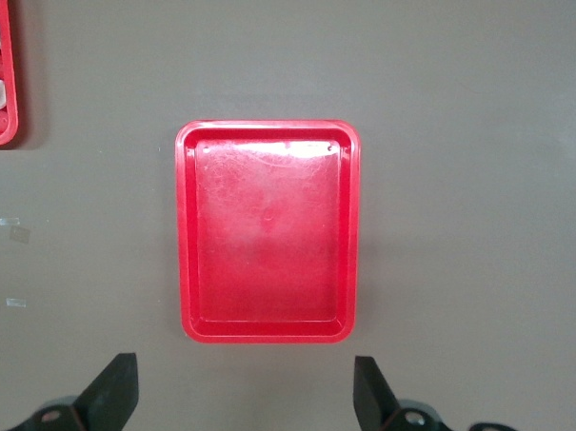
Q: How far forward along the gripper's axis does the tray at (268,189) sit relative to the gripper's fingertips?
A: About 409mm, forward only.
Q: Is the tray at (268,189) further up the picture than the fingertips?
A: Yes.
